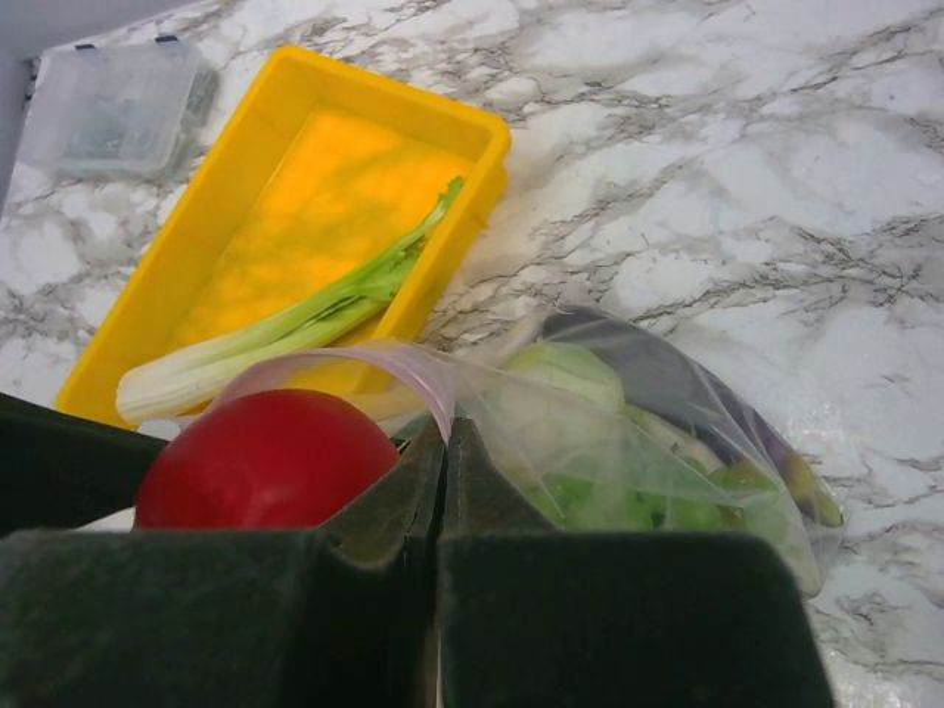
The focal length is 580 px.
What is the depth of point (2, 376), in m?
0.597
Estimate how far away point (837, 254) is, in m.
0.377
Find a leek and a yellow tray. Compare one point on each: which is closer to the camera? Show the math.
Leek: pixel (182, 379), depth ≈ 46.6 cm
Yellow tray: pixel (332, 158), depth ≈ 52.3 cm
Comparison: 46.6 < 52.3
Closer to the camera: leek
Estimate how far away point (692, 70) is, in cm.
44.0
